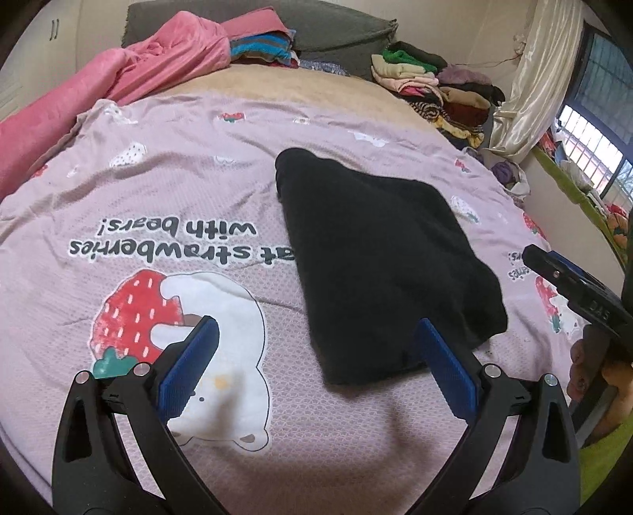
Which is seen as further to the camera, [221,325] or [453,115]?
[453,115]

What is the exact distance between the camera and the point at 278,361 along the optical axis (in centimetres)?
16.3

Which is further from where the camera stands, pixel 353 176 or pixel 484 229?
pixel 484 229

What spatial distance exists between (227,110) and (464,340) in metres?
0.576

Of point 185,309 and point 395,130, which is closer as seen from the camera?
point 185,309

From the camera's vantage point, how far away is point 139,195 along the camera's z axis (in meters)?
0.225

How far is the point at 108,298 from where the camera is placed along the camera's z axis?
0.150 m

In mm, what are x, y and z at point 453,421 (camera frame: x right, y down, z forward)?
(115, 141, 142)

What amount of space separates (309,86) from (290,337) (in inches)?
40.53

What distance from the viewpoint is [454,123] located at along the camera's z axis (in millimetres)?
1352

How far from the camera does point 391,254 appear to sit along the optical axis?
17.0 cm

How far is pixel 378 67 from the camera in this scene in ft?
4.522

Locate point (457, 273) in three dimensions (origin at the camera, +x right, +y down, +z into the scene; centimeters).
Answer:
(12.8, 1.9, 19.4)

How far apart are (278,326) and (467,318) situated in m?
0.164

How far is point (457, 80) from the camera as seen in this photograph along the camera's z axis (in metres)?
1.204

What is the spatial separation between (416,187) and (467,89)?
1.787 m

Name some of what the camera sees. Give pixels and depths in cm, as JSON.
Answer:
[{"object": "pink strawberry-print sheet", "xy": [158, 190], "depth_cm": 23.6}, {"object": "black garment", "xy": [380, 254], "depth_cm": 16.9}]

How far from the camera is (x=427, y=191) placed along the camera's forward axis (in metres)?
0.273
